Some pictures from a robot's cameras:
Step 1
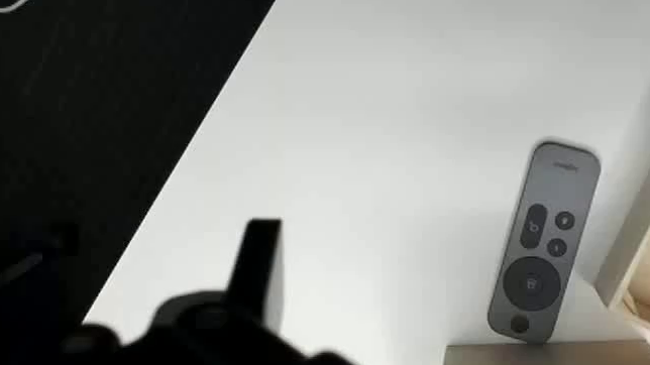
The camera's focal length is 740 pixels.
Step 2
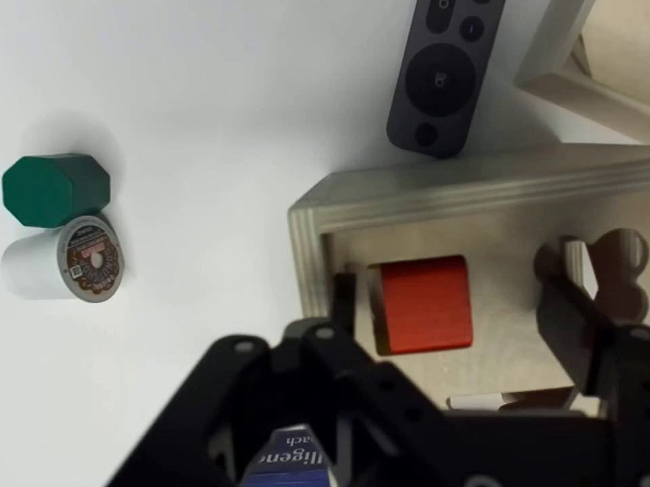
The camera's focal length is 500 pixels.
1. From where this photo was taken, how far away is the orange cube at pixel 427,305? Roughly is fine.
That's 166 mm.
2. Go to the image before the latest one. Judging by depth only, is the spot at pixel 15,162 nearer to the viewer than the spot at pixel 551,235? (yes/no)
no
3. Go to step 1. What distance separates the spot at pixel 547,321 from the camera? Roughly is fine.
Depth: 519 mm.
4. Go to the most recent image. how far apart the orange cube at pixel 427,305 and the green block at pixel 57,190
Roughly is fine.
Close to 209 mm.
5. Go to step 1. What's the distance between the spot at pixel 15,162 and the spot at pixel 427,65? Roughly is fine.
The distance is about 1120 mm.
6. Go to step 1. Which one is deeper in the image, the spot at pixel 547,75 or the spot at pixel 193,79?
The spot at pixel 193,79 is further away.
